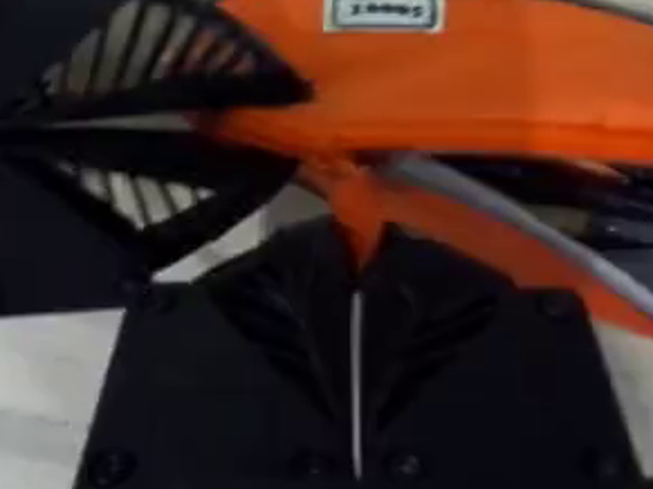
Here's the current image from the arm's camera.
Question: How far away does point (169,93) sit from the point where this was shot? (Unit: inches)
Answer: 8.1 inches

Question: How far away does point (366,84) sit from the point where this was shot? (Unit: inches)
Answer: 8.9 inches

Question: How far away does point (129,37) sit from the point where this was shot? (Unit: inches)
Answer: 7.6 inches

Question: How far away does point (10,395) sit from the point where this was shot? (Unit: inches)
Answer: 13.8 inches

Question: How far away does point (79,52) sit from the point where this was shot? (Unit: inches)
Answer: 7.4 inches

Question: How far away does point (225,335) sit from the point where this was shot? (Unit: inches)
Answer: 6.2 inches

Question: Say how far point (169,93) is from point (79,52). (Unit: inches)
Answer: 1.0 inches

